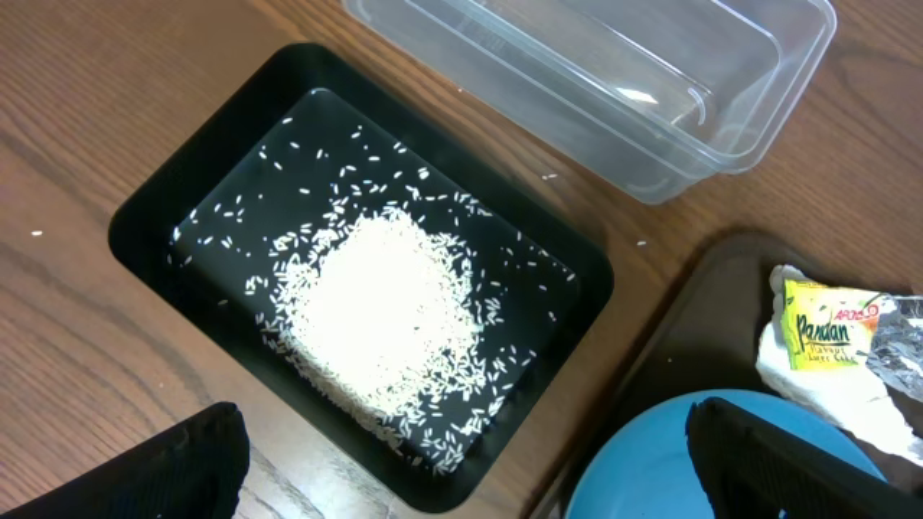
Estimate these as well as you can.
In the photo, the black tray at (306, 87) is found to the left of the gripper.
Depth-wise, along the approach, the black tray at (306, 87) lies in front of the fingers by 11.5 inches.
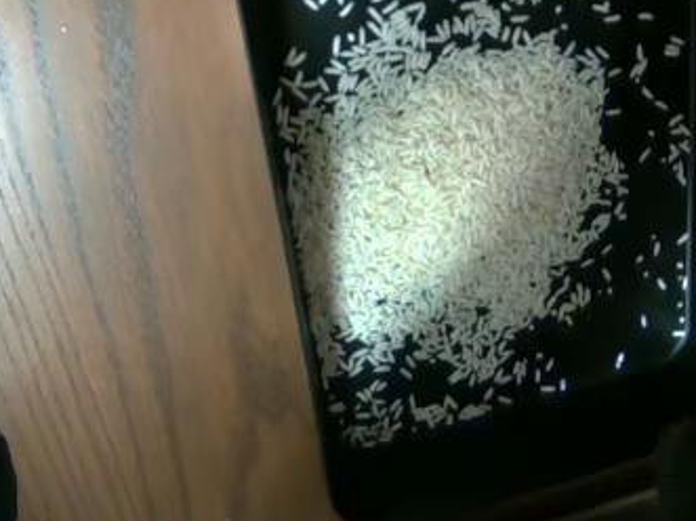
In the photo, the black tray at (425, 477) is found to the right of the gripper.
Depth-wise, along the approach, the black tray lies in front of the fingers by 5.4 inches.
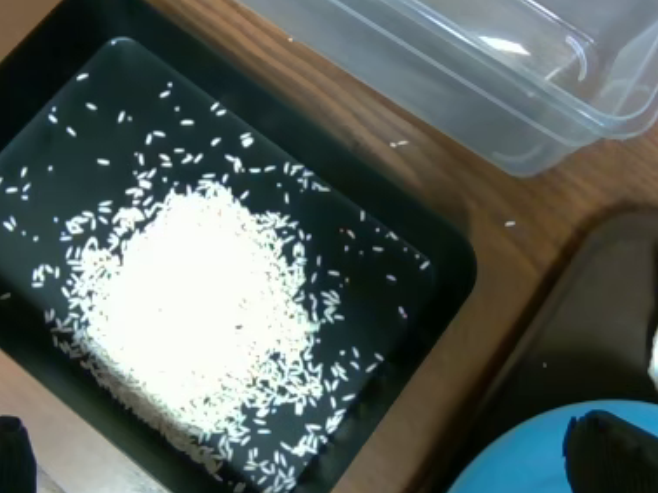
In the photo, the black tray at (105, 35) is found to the left of the gripper.
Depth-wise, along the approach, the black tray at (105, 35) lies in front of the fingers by 11.5 inches.
